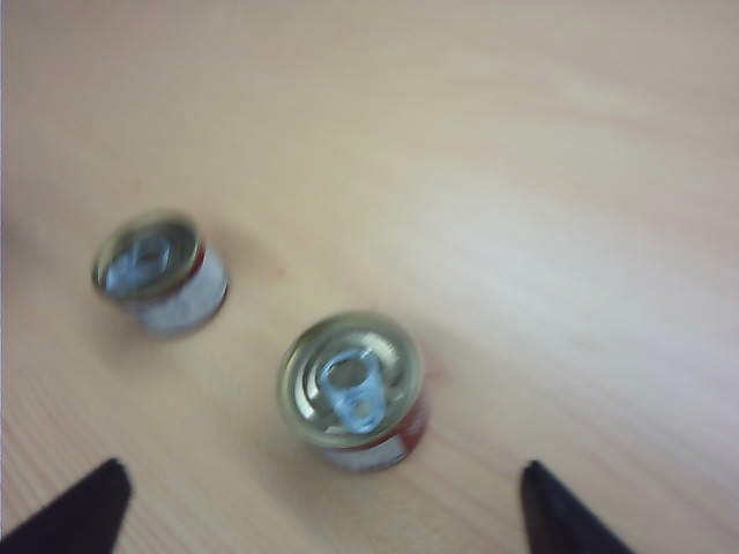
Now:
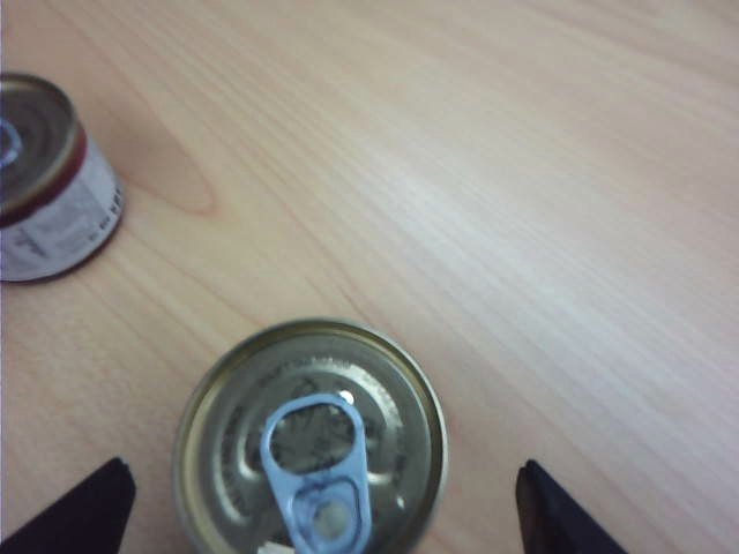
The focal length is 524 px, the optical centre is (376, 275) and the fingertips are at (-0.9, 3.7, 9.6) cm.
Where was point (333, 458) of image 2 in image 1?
[361, 380]
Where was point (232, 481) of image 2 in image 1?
[309, 398]
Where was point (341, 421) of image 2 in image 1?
[364, 362]
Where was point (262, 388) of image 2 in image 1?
[321, 351]
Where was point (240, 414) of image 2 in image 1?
[310, 366]
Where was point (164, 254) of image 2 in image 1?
[258, 301]
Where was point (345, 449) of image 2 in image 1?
[368, 375]
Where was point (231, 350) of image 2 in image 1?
[302, 333]
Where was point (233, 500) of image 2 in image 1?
[310, 407]
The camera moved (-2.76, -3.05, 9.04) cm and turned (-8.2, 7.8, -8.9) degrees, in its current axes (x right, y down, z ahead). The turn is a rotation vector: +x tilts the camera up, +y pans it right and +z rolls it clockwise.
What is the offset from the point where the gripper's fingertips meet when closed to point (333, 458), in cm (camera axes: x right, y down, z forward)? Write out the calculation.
In image 1: (361, 380)
Lens distortion: small
Corrected for the turn = (361, 380) rotated by (8.2, -7.8, 8.9) degrees = (280, 296)
Shift in y = 296 - 458 = -162 px
Pixels from centre = 296 - 275 = 21 px
Depth = (focal length · move down - pixels from centre · move ahead) / shift = (524 · (-3.05) - 21 · 9.04) / (-162) = (-1598.2 - 189.84) / (-162) = -1788.04 / (-162) = 11.0 cm
Right of the camera = (x - centre x) · depth / focal length = (333 - 376) · 11.0 / 524 = -0.9 cm
Down from the camera = (y - centre y) · depth / focal length = (458 - 275) · 11.0 / 524 = 3.8 cm
From the fingertips = (right, down, depth) - fingertips = (-0.9, 3.8, 11.0) - (-0.9, 3.7, 9.6) = (0.0, 0.1, 1.4) cm
Would closing now pinch that exact spot? maybe
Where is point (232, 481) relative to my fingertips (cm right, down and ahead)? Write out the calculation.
In image 1: (309, 398)
Lens distortion: small
Corrected for the turn = (309, 398) rotated by (8.2, -7.8, 8.9) degrees = (224, 306)
Shift in y = 306 - 481 = -175 px
Pixels from centre = 306 - 275 = 31 px
Depth = (focal length · move down - pixels from centre · move ahead) / shift = (524 · (-3.05) - 31 · 9.04) / (-175) = (-1598.2 - 280.24) / (-175) = -1878.44 / (-175) = 10.7 cm
Right of the camera = (x - centre x) · depth / focal length = (232 - 376) · 10.7 / 524 = -2.9 cm
Down from the camera = (y - centre y) · depth / focal length = (481 - 275) · 10.7 / 524 = 4.2 cm
From the fingertips = (right, down, depth) - fingertips = (-2.9, 4.2, 10.7) - (-0.9, 3.7, 9.6) = (-2.0, 0.5, 1.1) cm
Would closing now pinch that exact spot? maybe
